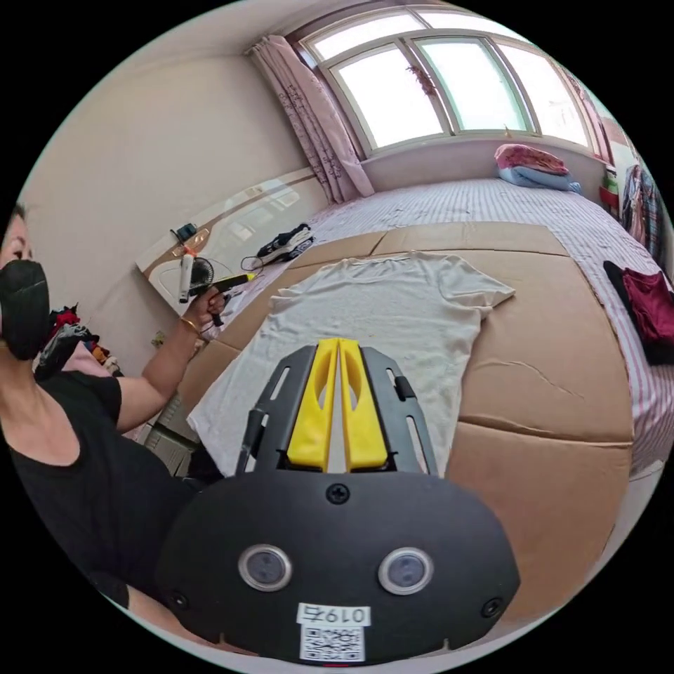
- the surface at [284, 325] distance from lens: 25.8 inches
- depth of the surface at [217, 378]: 25.0 inches
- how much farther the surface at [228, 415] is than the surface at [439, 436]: 8.8 inches
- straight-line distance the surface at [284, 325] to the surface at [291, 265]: 26.4 inches
